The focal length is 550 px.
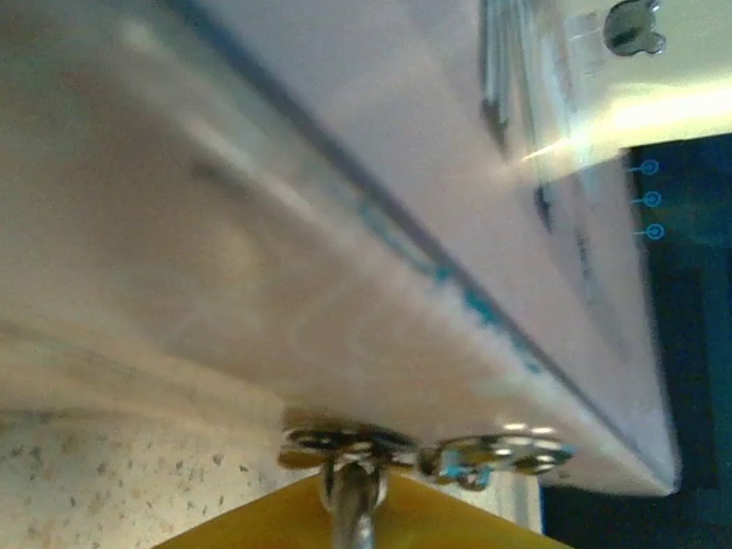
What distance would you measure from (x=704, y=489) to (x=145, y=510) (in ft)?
1.993

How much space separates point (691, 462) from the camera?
56.3cm

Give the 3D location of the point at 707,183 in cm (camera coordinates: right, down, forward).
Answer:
(36.5, -9.7, 59.0)

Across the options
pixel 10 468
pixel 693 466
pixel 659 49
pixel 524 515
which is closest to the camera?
pixel 10 468

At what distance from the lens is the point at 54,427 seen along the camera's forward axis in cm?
11.1

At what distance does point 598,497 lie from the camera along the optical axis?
59.8cm

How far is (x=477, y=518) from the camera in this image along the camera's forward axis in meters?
0.070

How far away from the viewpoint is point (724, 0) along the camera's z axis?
371 millimetres

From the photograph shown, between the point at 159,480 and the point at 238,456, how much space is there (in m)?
0.030

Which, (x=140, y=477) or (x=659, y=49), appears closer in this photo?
(x=140, y=477)

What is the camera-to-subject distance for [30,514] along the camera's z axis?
10.5cm

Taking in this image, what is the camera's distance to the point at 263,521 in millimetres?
70

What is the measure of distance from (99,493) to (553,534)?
0.616 meters

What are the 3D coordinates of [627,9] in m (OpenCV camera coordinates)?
(0.187, -0.190, 0.399)

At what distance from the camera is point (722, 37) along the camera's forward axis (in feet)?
1.220

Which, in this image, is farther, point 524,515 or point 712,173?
point 712,173

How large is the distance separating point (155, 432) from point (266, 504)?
7.3cm

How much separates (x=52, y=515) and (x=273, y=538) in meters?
0.069

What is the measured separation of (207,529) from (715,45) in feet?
1.443

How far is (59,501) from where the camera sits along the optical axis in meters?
0.111

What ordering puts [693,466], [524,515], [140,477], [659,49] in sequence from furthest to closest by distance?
[693,466] → [524,515] → [659,49] → [140,477]

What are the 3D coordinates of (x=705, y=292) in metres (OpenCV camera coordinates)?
(0.358, 0.019, 0.578)

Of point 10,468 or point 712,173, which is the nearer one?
point 10,468
